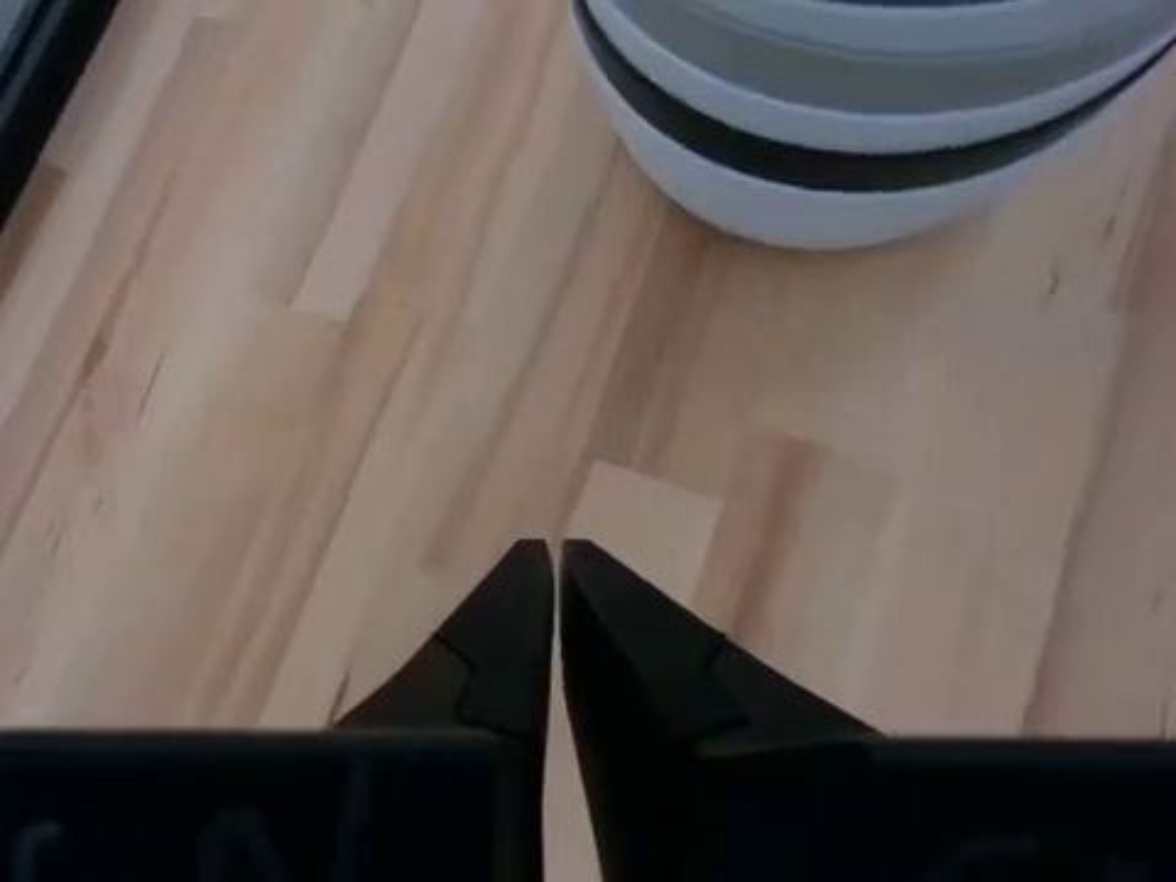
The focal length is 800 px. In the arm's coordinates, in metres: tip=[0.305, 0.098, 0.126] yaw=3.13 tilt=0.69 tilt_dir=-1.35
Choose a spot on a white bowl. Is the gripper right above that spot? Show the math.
White bowl: pixel (797, 123)
Spot straight below the gripper: (616, 651)
Gap right in the image ≈ 0.049 m
Gap up in the image ≈ 0.106 m
Image right, in the arm's axes = (cos(yaw), sin(yaw)) = (cos(3.13), sin(3.13)) = (-1.000, 0.012)
Image up, in the arm's axes = (-sin(yaw), cos(yaw)) = (-0.012, -1.000)
Move = gap right · image right + gap up · image up = 0.049 · (-1.000, 0.012) + 0.106 · (-0.012, -1.000) = (-0.050, -0.105) m
New position = tip + move = (0.305, 0.098) + (-0.050, -0.105) = (0.255, -0.007) m
Length of the move = √((-0.050)² + (-0.105)²) = 0.116 m
Lined up (within 0.02 m)? 0.116 ≥ 0.02, so no
